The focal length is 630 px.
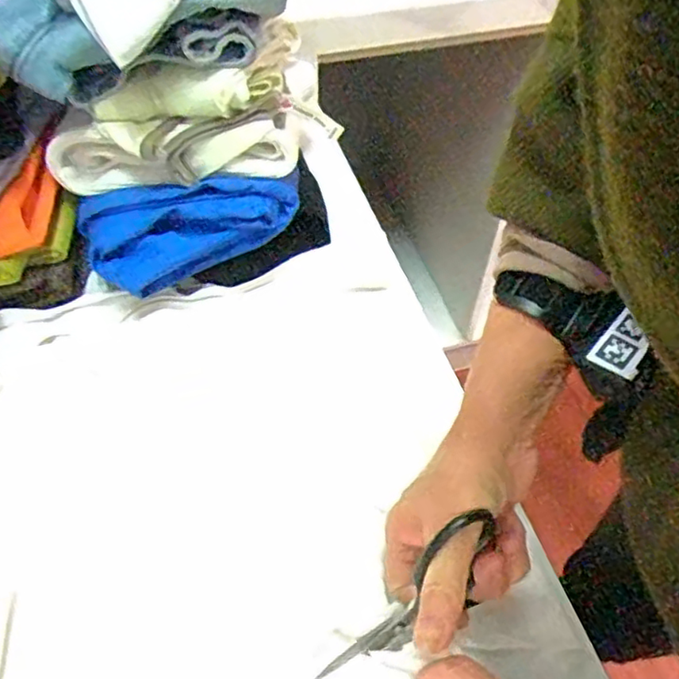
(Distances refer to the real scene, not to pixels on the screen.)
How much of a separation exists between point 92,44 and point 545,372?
0.358 metres

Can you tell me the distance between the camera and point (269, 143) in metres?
0.488

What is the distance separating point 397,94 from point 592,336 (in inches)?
22.09

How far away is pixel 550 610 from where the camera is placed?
14.99 inches

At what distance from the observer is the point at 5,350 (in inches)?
19.13

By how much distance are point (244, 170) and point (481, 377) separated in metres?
0.266

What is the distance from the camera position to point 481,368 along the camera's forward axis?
335 millimetres

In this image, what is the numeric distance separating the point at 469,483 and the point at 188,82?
13.04 inches

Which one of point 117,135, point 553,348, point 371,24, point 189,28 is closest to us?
point 553,348

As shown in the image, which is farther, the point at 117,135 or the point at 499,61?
the point at 499,61

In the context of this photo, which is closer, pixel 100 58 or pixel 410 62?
pixel 100 58

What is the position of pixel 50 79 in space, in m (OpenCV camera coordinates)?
(-0.199, -0.179, 0.436)

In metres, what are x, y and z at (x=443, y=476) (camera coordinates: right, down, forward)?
(0.054, 0.071, 0.328)

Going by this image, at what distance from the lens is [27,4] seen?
0.414m

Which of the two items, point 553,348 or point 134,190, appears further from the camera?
point 134,190

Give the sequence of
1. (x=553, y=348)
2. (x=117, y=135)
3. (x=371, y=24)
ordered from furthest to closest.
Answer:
(x=371, y=24)
(x=117, y=135)
(x=553, y=348)

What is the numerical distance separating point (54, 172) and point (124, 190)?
0.054 metres

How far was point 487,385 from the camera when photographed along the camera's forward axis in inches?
13.12

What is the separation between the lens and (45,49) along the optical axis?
1.403 feet

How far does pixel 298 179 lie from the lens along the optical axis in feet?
1.651

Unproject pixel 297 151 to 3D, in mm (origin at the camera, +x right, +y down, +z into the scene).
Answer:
(-34, -149, 502)

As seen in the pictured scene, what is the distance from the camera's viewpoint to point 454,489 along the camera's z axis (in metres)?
0.326

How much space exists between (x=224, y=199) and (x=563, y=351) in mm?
285
